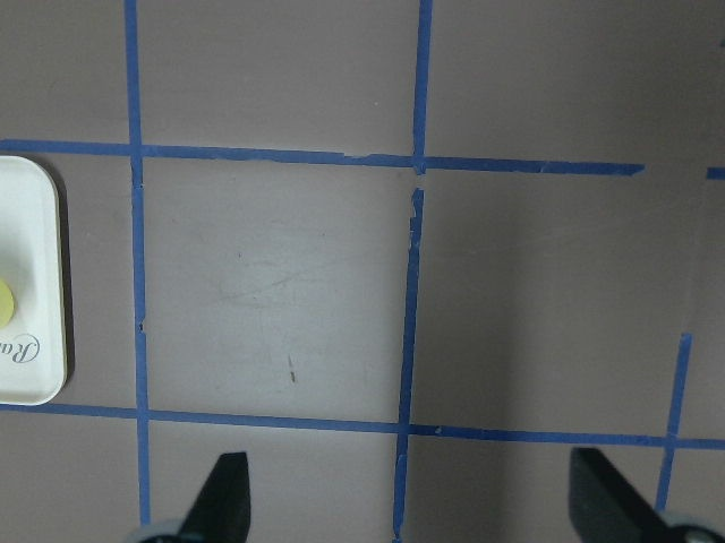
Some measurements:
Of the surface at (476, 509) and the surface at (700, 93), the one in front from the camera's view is the surface at (700, 93).
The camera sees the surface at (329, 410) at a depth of forty-eight centimetres.
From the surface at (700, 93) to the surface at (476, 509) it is forty-one centimetres.
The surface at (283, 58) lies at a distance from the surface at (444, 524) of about forty-four centimetres.
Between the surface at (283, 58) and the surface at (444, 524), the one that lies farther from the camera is the surface at (444, 524).
